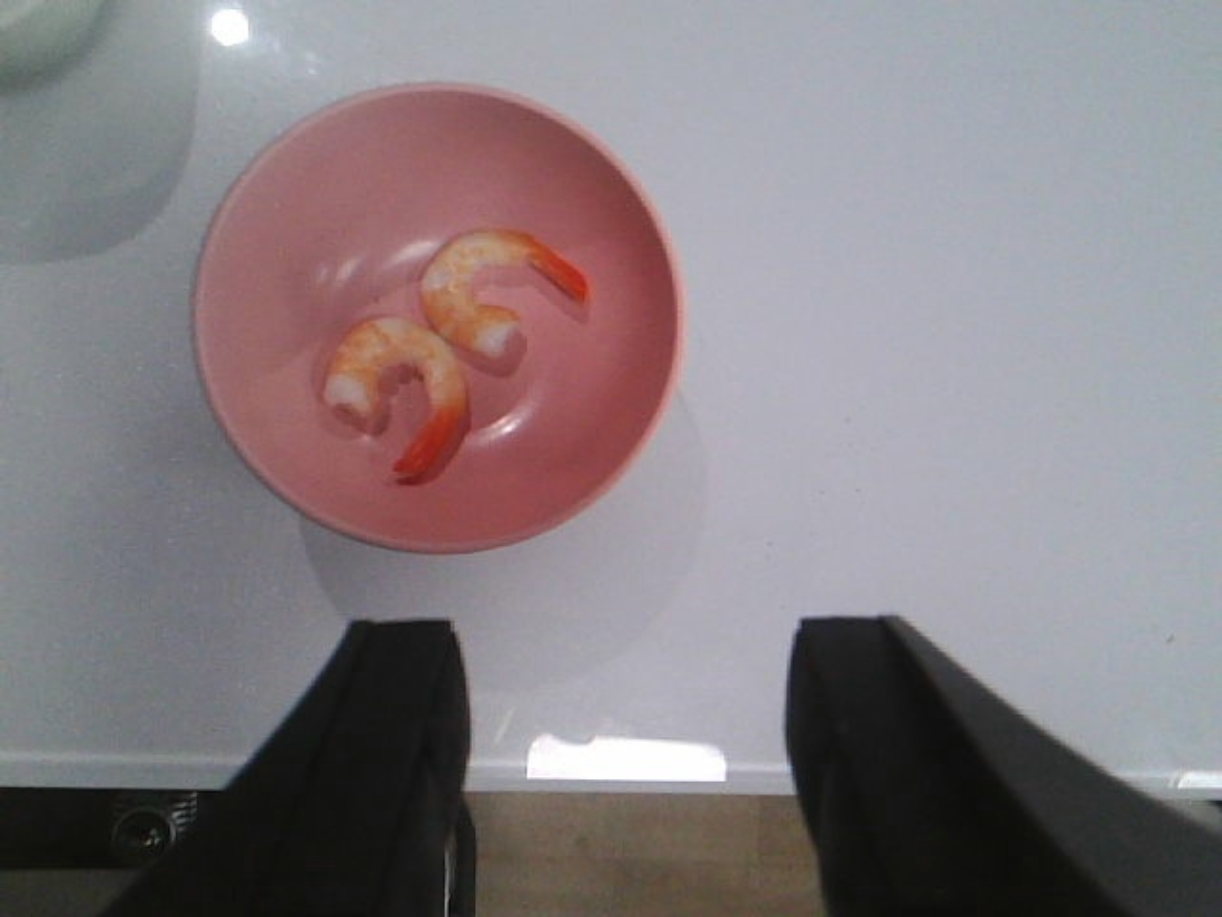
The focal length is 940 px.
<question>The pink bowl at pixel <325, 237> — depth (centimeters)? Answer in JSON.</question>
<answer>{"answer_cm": 30.2}</answer>
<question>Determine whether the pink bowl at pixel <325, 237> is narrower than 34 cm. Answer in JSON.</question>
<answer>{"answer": true}</answer>
